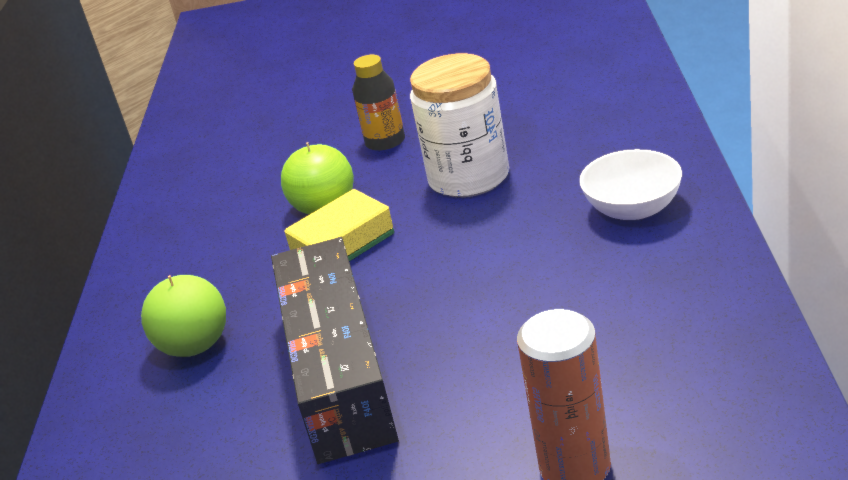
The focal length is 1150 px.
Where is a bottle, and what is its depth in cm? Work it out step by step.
Location: (377, 104)
Opposite edges: (366, 55), (386, 149)
Size in the image = √((386 - 366)² + (149 - 55)²) = 96 px
Physical size ≈ 10.7 cm
Depth = focal length × physical size / size in the image = 1150 × 10.7 / 96 = 128.2 cm
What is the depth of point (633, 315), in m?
0.985
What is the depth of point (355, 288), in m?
0.975
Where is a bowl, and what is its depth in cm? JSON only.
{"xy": [631, 183], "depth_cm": 113.8}
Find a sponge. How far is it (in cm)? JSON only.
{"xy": [346, 221], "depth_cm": 112.7}
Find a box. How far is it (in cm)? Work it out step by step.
Location: (331, 352)
Opposite edges: (290, 361), (370, 338)
Size in the image = √((370 - 290)² + (361 - 338)²) = 83 px
Physical size ≈ 6.6 cm
Depth = focal length × physical size / size in the image = 1150 × 6.6 / 83 = 91.4 cm
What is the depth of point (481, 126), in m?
1.140
